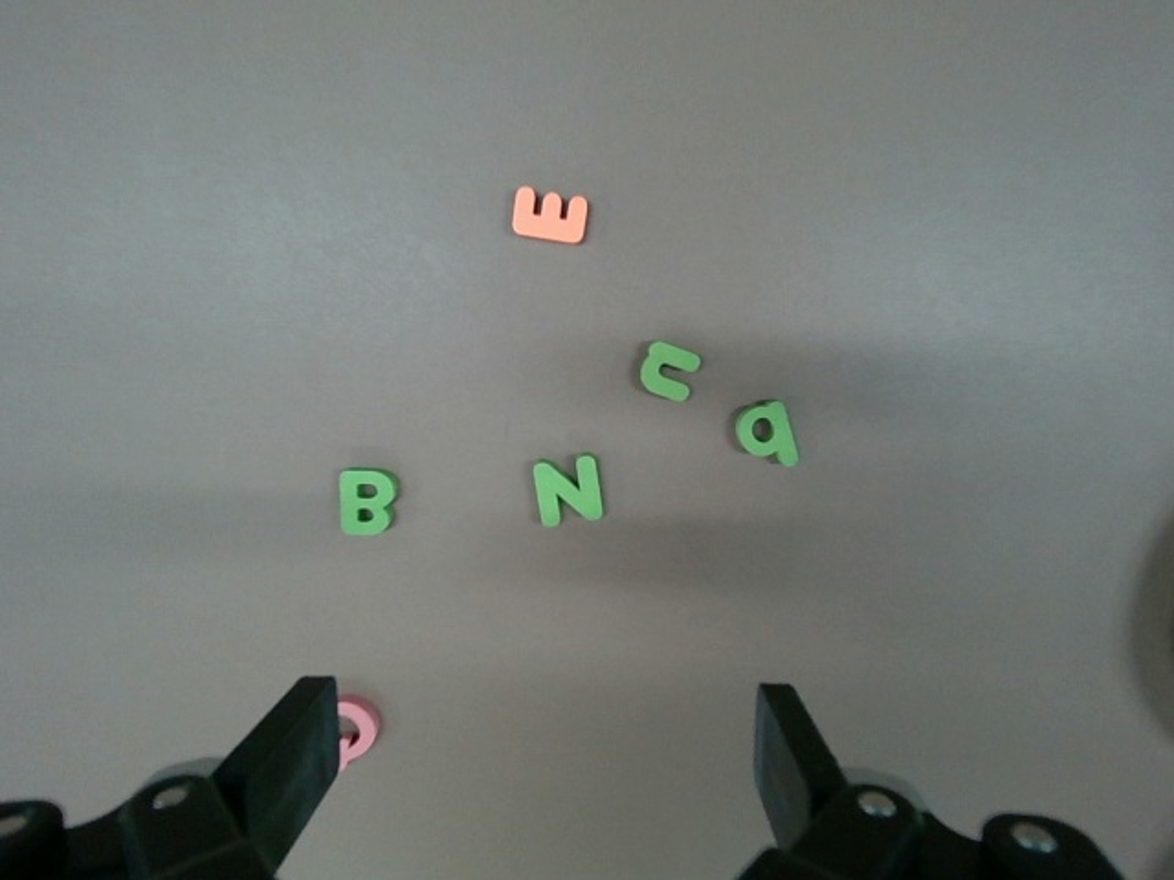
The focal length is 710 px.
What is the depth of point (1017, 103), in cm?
32.1
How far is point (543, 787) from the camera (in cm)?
37.5
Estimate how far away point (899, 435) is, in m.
0.348
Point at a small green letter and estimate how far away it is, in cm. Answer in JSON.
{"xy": [369, 494], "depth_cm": 34.0}
